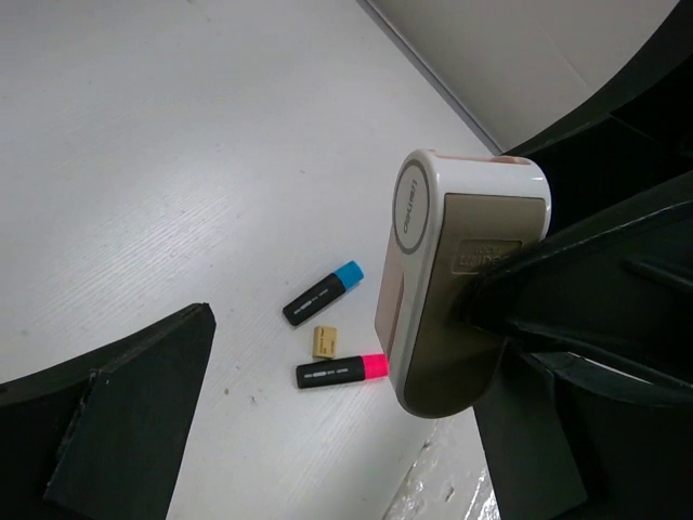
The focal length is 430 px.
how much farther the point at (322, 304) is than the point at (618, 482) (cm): 40.2
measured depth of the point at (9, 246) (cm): 35.7
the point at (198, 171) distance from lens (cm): 46.1
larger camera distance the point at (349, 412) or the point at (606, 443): point at (349, 412)
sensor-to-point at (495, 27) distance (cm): 66.0
